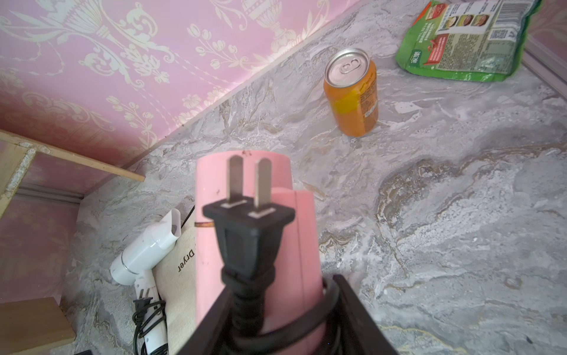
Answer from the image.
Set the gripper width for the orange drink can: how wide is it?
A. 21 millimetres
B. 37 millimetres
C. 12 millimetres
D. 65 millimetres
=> D
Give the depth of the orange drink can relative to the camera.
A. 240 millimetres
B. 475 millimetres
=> A
